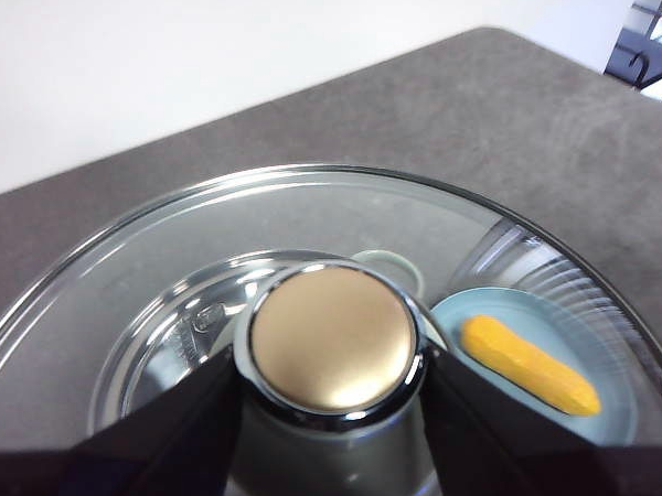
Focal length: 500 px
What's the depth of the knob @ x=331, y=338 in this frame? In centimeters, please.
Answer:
The depth is 10.1 cm.
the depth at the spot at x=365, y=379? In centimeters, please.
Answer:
9.5 cm, roughly.
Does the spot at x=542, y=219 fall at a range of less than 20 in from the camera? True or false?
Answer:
False
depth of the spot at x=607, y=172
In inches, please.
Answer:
Somewhere near 27.7 in.
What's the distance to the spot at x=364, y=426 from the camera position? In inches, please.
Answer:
It's 3.7 in away.
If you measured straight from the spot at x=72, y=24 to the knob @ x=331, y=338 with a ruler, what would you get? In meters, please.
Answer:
They're about 0.625 m apart.
